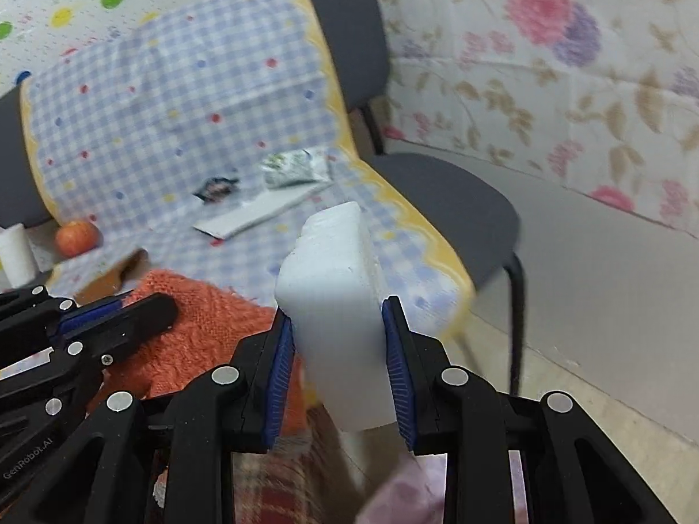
Q: In the camera image, which way should you move to go from the small dark wrapper at [217, 188] toward the chair at [449, 197], right or left?
A: right
Q: After mirroring the image horizontally, which of the two has the larger x coordinate, the chair at [449, 197] or the apple at [76, 237]?
A: the apple
Q: Which way should the camera turn, right or left, for the apple at [76, 237] to leave the frame before whatever is at the centre of the current view does?
A: right
Q: Suppose the image is mirrored across its vertical midline. Is the small dark wrapper at [217, 188] then left or right of centre?
A: right
